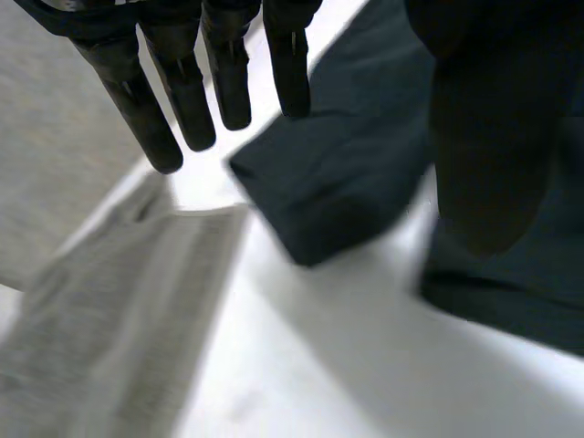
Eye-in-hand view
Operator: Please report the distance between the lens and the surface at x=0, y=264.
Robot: That's 60.1 cm.
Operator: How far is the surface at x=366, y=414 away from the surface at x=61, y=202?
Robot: Around 63.1 cm.
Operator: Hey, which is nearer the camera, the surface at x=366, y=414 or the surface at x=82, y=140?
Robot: The surface at x=366, y=414 is closer.
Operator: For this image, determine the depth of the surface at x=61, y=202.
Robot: Roughly 62.0 cm.
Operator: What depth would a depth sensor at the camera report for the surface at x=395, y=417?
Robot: Estimated at 18.8 cm.
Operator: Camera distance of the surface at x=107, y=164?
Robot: It's roughly 63.9 cm from the lens.
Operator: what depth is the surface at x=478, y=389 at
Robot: It's roughly 17.8 cm from the lens.
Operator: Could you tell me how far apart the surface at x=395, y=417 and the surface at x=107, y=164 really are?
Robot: That's roughly 63.0 cm.
